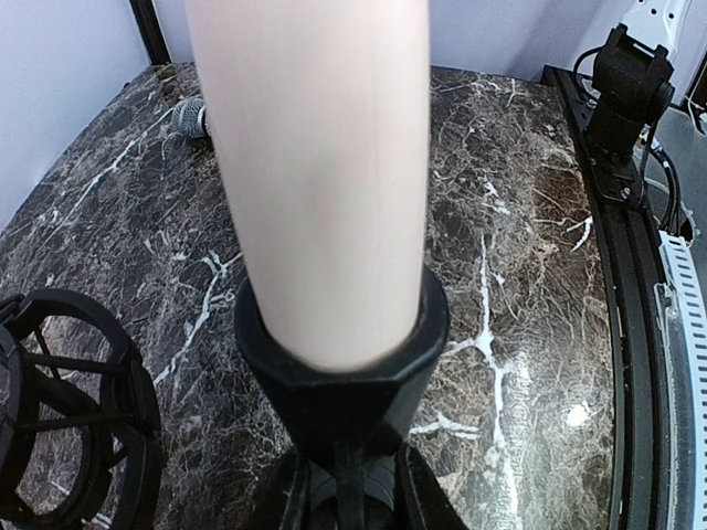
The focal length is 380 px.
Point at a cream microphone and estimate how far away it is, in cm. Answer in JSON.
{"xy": [315, 85], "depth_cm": 3.9}
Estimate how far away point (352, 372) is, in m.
0.06
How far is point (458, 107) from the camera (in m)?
0.43
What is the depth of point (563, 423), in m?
0.22
